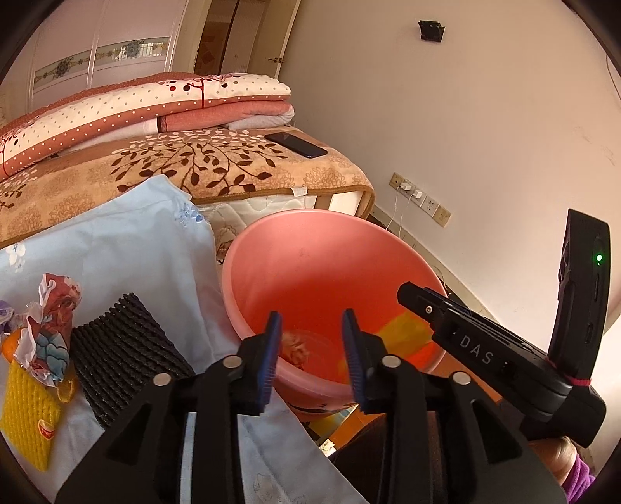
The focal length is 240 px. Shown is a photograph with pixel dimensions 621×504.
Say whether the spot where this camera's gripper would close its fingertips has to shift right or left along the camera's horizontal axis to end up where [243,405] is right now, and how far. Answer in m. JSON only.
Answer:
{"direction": "left", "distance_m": 0.022}

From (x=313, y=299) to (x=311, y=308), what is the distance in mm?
18

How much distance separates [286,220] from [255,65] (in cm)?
311.2

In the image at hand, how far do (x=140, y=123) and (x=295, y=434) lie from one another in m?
0.649

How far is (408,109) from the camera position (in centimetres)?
107.5

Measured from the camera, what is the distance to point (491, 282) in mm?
925

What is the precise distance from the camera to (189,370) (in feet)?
0.404

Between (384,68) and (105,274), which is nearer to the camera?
(105,274)

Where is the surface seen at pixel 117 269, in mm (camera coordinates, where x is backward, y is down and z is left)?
(-186, 14, 199)

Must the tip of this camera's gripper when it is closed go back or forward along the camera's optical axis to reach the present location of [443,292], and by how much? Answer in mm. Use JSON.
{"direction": "forward", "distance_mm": 90}

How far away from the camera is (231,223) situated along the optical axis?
1.439 ft

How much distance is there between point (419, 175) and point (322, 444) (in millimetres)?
1264

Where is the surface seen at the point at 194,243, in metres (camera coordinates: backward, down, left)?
(-0.239, -0.014, 0.128)

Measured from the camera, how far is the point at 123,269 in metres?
0.189

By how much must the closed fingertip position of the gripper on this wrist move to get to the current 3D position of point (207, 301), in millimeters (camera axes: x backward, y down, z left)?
(-56, 4, 87)

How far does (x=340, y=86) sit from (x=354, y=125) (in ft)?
1.201

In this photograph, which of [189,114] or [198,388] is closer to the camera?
[198,388]

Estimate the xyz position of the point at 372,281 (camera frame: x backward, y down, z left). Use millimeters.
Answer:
(-310, 34, -82)

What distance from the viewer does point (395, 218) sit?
1344 millimetres

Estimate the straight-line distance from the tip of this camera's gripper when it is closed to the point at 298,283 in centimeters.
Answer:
20.9

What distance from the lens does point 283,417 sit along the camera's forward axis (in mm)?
132

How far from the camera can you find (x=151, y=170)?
0.321 metres

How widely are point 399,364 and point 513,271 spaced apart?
1.188 m

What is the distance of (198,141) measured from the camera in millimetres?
436

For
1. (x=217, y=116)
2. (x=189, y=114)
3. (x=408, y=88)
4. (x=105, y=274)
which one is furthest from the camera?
(x=408, y=88)

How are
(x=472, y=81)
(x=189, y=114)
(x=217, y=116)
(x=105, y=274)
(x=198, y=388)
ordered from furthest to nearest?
(x=472, y=81) → (x=217, y=116) → (x=189, y=114) → (x=105, y=274) → (x=198, y=388)

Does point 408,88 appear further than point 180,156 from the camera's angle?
Yes
